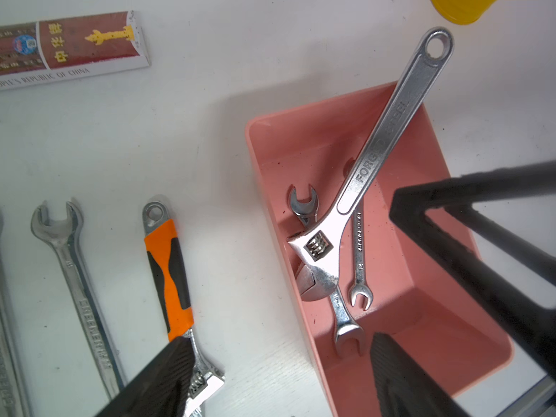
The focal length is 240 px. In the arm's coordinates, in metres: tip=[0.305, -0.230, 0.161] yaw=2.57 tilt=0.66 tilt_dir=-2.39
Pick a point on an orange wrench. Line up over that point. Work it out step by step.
Orange wrench: pixel (167, 273)
Spot straight below the gripper: (257, 290)
Gap right in the picture: about -0.082 m
Gap up in the picture: about 0.019 m
Picture right, in the arm's axes = (cos(yaw), sin(yaw)) = (cos(2.57), sin(2.57)) = (-0.841, 0.541)
Picture up, in the arm's axes = (-sin(yaw), cos(yaw)) = (-0.541, -0.841)
Move = gap right * picture right + gap up * picture up = -0.082 * (-0.841, 0.541) + 0.019 * (-0.541, -0.841) = (0.059, -0.060) m
Target = tip + move = (0.305, -0.230) + (0.059, -0.060) = (0.364, -0.290) m
Length of the move = sqrt(0.059^2 + (-0.060)^2) = 0.084 m
Lined up before the move (within 0.02 m)? 0.084 >= 0.02, so no
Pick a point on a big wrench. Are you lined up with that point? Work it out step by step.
Big wrench: pixel (371, 166)
Spot straight below the gripper: (257, 290)
Gap right in the picture: about 0.088 m
Gap up in the picture: about 0.100 m
Picture right, in the arm's axes = (cos(yaw), sin(yaw)) = (cos(2.57), sin(2.57)) = (-0.841, 0.541)
Picture up, in the arm's axes = (-sin(yaw), cos(yaw)) = (-0.541, -0.841)
Move = gap right * picture right + gap up * picture up = 0.088 * (-0.841, 0.541) + 0.100 * (-0.541, -0.841) = (-0.128, -0.036) m
Target = tip + move = (0.305, -0.230) + (-0.128, -0.036) = (0.177, -0.266) m
Length of the move = sqrt((-0.128)^2 + (-0.036)^2) = 0.133 m
Lined up (within 0.02 m)? 0.133 >= 0.02, so no
